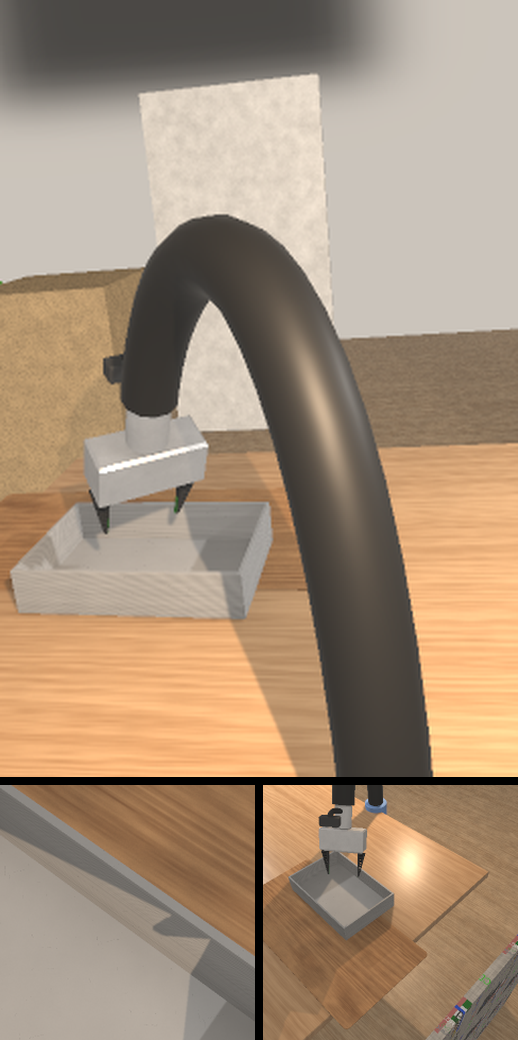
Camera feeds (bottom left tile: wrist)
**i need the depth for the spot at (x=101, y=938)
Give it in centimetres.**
~27.2 centimetres

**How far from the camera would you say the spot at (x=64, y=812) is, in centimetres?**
~30.0 centimetres

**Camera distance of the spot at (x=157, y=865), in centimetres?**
~29.7 centimetres

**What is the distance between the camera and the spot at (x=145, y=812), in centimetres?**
~30.8 centimetres

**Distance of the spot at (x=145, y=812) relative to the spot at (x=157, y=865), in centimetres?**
~3.6 centimetres

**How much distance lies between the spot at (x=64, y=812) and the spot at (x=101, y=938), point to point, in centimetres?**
~8.4 centimetres

